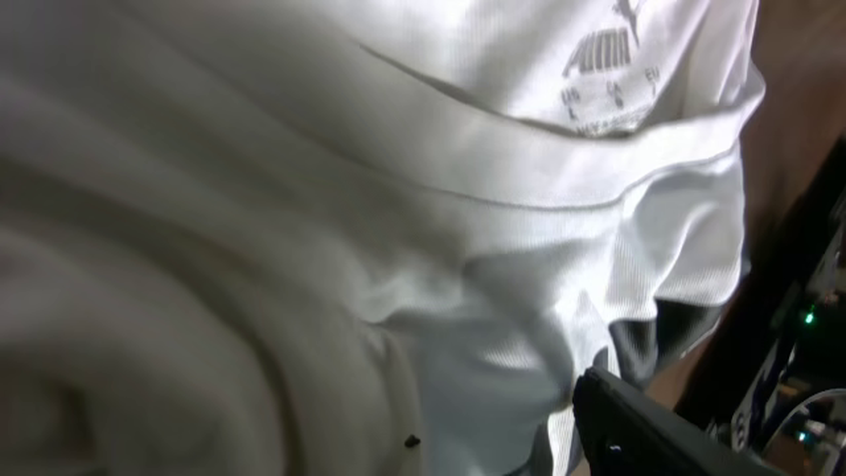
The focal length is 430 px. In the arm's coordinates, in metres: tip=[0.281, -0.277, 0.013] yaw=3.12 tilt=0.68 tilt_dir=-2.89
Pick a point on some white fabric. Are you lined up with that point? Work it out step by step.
White fabric: at (331, 253)
Spot straight below the gripper: (367, 345)
Offset right in the picture ≈ -0.007 m
Offset up in the picture ≈ 0.026 m
Picture right, in the arm's axes = (cos(yaw), sin(yaw)) = (cos(3.12), sin(3.12)) = (-1.000, 0.022)
Picture up, in the arm's axes = (-sin(yaw), cos(yaw)) = (-0.022, -1.000)
Move = offset right × picture right + offset up × picture up = -0.007 × (-1.000, 0.022) + 0.026 × (-0.022, -1.000) = (0.006, -0.026) m
New position = tip + move = (0.281, -0.277) + (0.006, -0.026) = (0.287, -0.303) m
Length of the move = √(0.006² + (-0.026)²) = 0.027 m
Lined up (within 0.02 m)? 0.027 ≥ 0.02, so no
